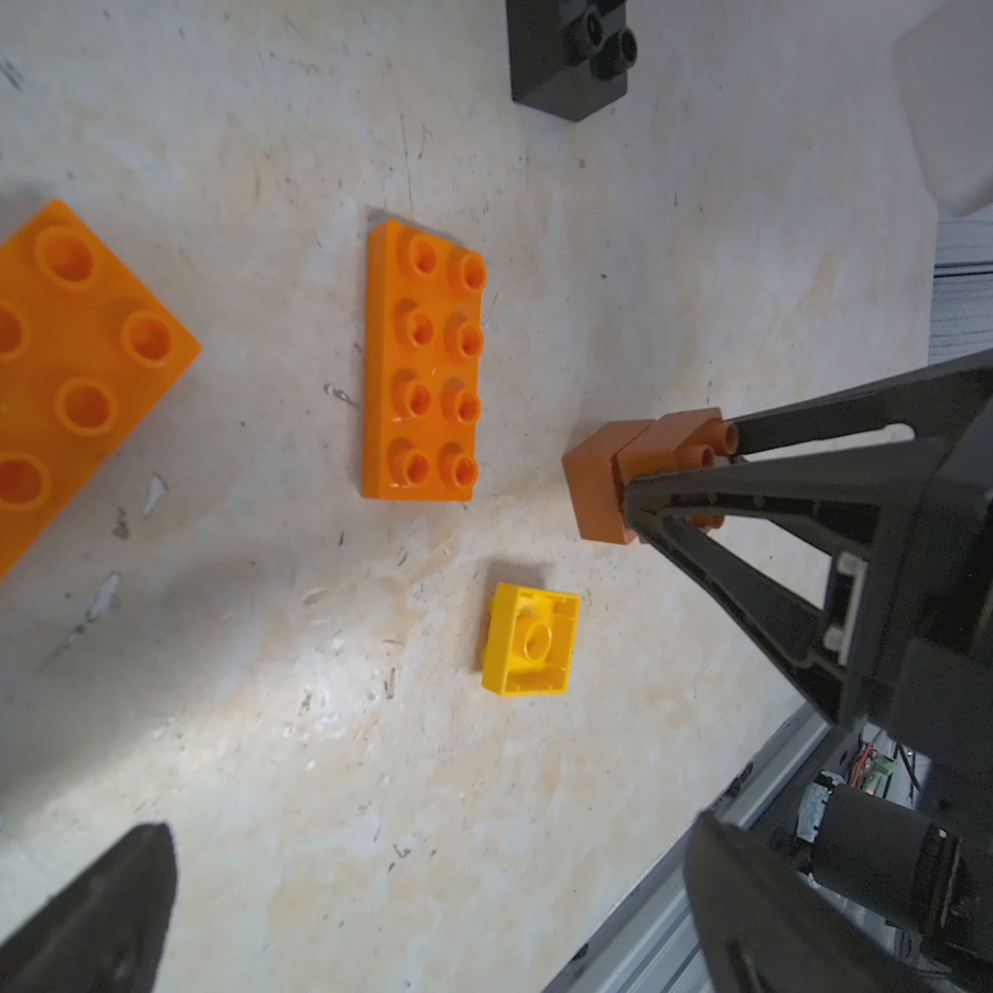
The yellow brick, left of the hand or right of it?
a: right
b: left
a: right
How far is the yellow brick in front of your fingers, counting only the gripper's forward direction?
a: 1.8 inches
b: 3.3 inches
c: 11.1 inches
d: 6.1 inches
b: 3.3 inches
